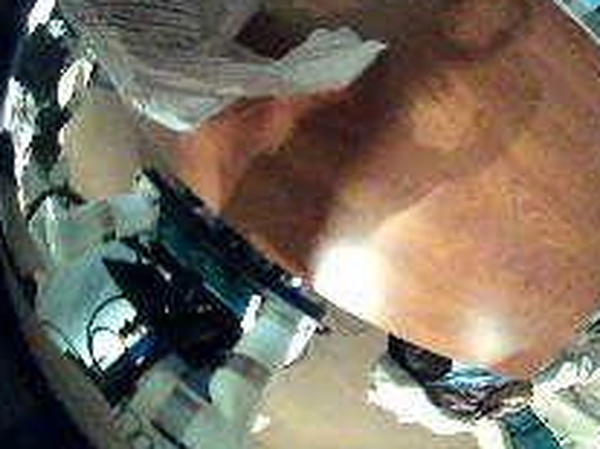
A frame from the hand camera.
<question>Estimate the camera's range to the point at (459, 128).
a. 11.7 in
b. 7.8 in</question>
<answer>b</answer>
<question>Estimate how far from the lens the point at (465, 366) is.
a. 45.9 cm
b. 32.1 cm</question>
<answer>a</answer>
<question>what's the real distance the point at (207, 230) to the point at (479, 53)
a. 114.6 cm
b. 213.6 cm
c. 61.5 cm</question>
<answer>c</answer>
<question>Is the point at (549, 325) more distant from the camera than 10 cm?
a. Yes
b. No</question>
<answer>a</answer>
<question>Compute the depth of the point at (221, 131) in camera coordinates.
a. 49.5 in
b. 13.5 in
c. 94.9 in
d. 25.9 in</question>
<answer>b</answer>
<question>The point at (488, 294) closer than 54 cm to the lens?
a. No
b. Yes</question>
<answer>b</answer>
